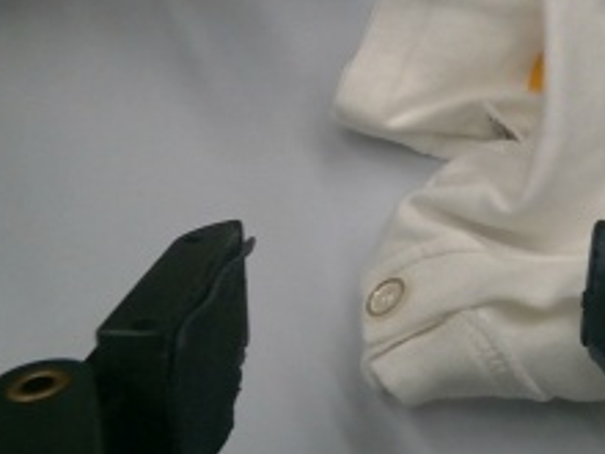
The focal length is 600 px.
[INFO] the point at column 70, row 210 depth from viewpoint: 20.6 centimeters.
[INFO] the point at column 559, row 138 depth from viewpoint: 13.9 centimeters.
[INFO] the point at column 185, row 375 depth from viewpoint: 7.3 centimeters.
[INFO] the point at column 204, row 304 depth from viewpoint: 7.9 centimeters.
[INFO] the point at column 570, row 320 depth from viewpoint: 11.2 centimeters.
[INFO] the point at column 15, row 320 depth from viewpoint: 18.2 centimeters.
